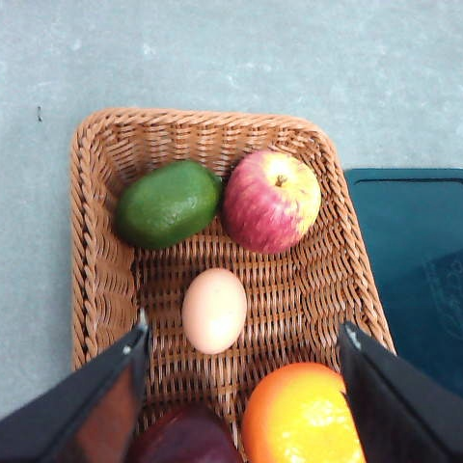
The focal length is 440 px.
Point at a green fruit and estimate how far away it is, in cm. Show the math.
Pixel: (164, 207)
Opposite edges: (116, 231), (220, 179)
Size in pixels = √((220 - 116)² + (231 - 179)²) = 116 px
Physical size ≈ 8.3 cm
Distance = focal length · physical size / size in pixels = 440 · 8.3 / 116 = 31.5 cm
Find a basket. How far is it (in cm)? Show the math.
Pixel: (312, 286)
Opposite edges: (230, 113), (233, 434)
Size in pixels = √((233 - 230)² + (434 - 113)²) = 321 px
Physical size ≈ 23.1 cm
Distance = focal length · physical size / size in pixels = 440 · 23.1 / 321 = 31.7 cm
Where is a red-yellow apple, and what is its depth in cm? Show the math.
Pixel: (271, 200)
Opposite edges: (247, 248), (293, 157)
Size in pixels = √((293 - 247)² + (248 - 157)²) = 102 px
Physical size ≈ 7.5 cm
Distance = focal length · physical size / size in pixels = 440 · 7.5 / 102 = 32.4 cm
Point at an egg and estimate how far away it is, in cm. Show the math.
Pixel: (215, 299)
Opposite edges: (214, 268), (214, 353)
Size in pixels = 353 - 268 = 85 px
Physical size ≈ 5.7 cm
Distance = focal length · physical size / size in pixels = 440 · 5.7 / 85 = 29.5 cm
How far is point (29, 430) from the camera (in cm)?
7.5
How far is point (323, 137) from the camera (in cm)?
35.2
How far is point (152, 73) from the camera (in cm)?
41.9
